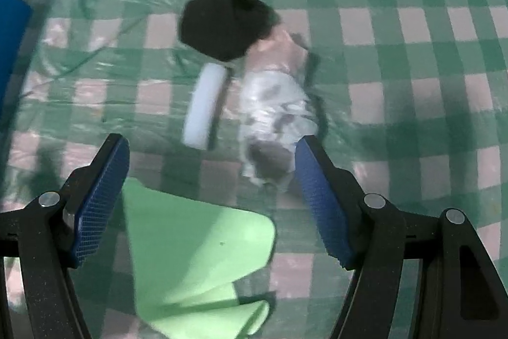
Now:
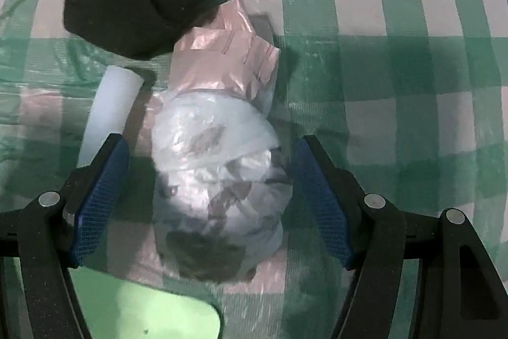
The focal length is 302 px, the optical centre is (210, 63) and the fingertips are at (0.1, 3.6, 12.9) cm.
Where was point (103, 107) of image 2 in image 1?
[203, 90]
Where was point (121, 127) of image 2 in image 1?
[214, 103]
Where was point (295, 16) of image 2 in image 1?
[317, 35]
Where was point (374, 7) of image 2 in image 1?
[367, 27]
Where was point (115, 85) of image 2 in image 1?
[211, 75]
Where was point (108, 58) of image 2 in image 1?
[203, 60]
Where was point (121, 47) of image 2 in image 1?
[219, 52]
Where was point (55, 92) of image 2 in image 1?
[166, 82]
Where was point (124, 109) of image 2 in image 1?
[217, 90]
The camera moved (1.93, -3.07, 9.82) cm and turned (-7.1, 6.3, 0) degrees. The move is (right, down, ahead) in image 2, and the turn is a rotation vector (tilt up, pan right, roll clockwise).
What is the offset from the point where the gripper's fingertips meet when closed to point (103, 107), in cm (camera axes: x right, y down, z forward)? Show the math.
Match in image 1: (203, 90)
Lens distortion: too large to triangulate
Estimated depth ≈ 13.5 cm
Right of the camera ≈ -5.1 cm
Down from the camera ≈ 2.0 cm
From the fingertips = (right, down, depth) - fingertips = (-5.1, 2.0, 13.5) - (0.1, 3.6, 12.9) = (-5.2, -1.6, 0.6) cm
Would closing now pinch that exact spot? no
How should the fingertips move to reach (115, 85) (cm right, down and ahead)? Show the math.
Match in image 1: (211, 75)
Lens distortion: small
With the camera's turn undone = (211, 75) rotated by (7.1, -6.3, 0) degrees = (178, 37)
Disparity in x = 178 - 115 = 63 px
Pixels from centre = 178 - 210 = -32 px
Depth = (focal length * move right - pixels from centre * move ahead) / disparity = (302 * 1.93 - (-32) * 9.82) / 63 = (582.86 - (-314.24)) / 63 = 897.1 / 63 = 14.2 cm
Right of the camera ≈ -4.7 cm
Down from the camera ≈ 1.1 cm
From the fingertips = (right, down, depth) - fingertips = (-4.7, 1.1, 14.2) - (0.1, 3.6, 12.9) = (-4.8, -2.5, 1.3) cm
Would closing now pinch that exact spot? no
